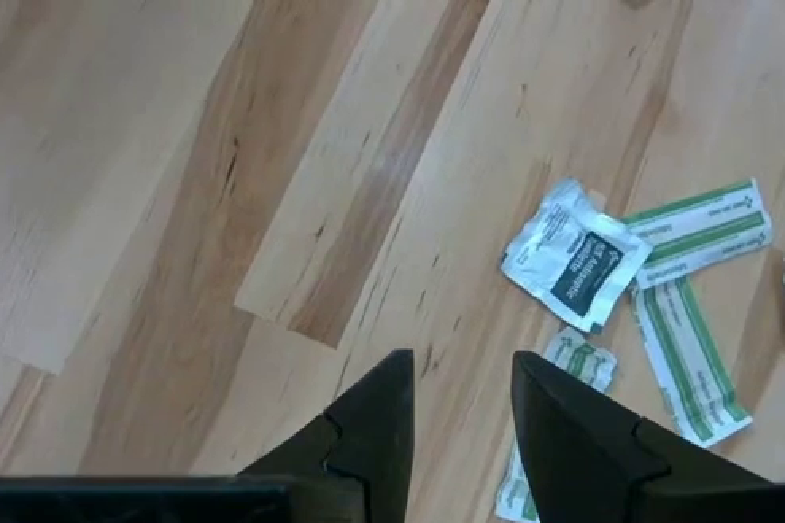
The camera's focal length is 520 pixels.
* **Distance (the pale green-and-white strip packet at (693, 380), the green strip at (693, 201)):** 3.4 inches
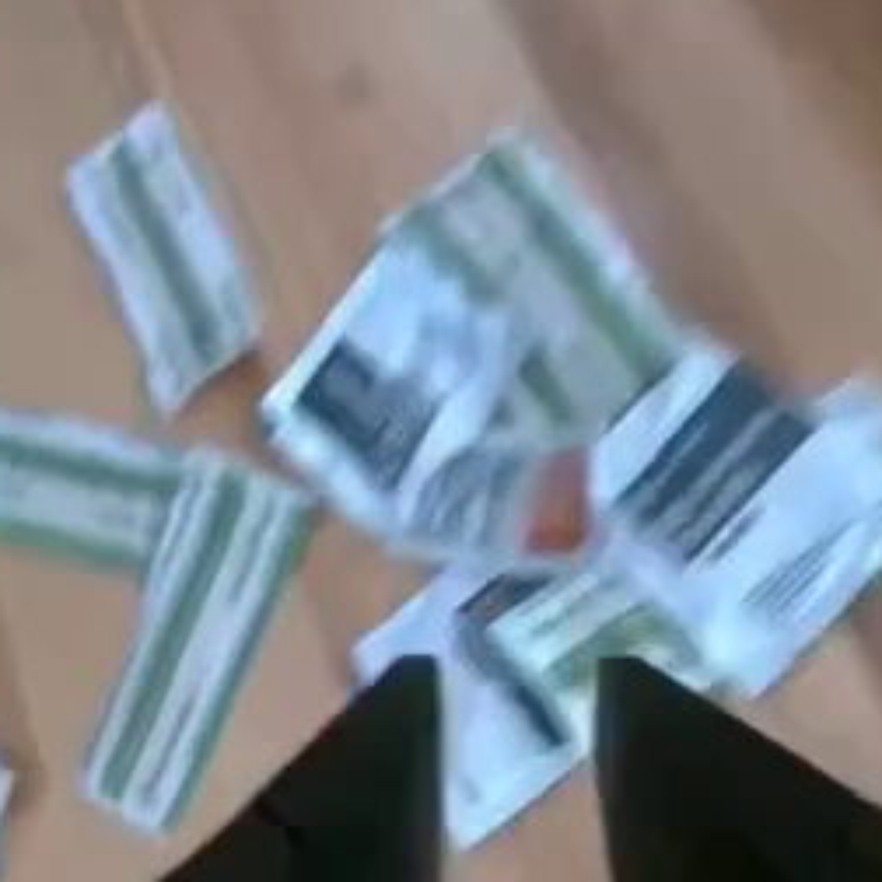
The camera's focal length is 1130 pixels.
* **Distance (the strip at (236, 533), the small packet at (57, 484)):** 2.3 inches
